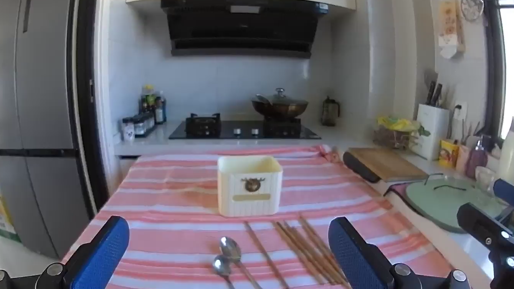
(1) Counting pixel columns from the left edge, does the fridge @ <32, 123> come before the middle column? Answer in JSON.
Solution: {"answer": "yes"}
(2) If an object at the centre and the fridge @ <32, 123> were listed from right to left, would the fridge @ <32, 123> be listed before or after the centre object? Answer in JSON.
Solution: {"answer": "after"}
